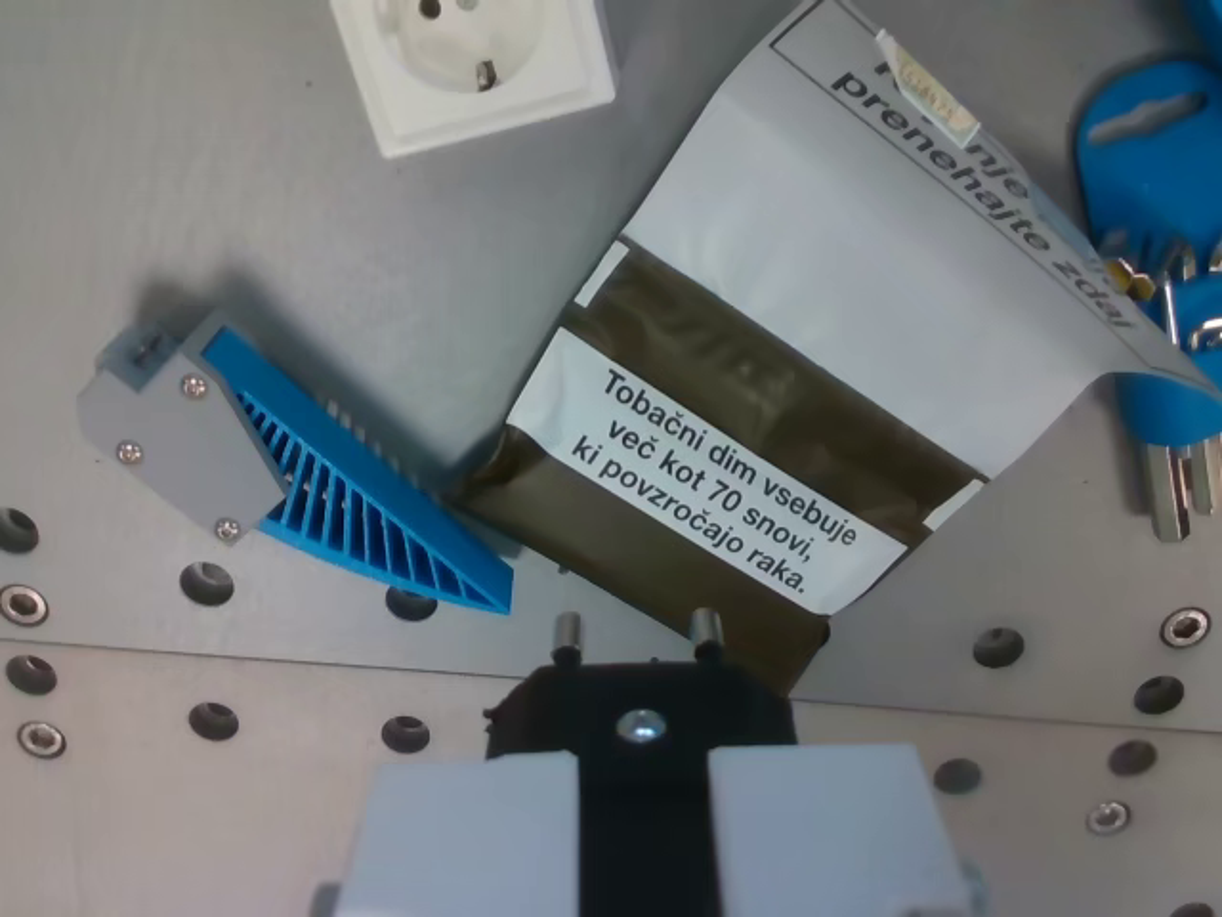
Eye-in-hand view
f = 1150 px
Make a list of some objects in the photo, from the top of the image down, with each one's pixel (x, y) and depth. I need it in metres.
1. white power socket: [430, 73], 0.290 m
2. blue hex key set: [1148, 146], 0.337 m
3. brown tobacco pouch: [667, 449], 0.371 m

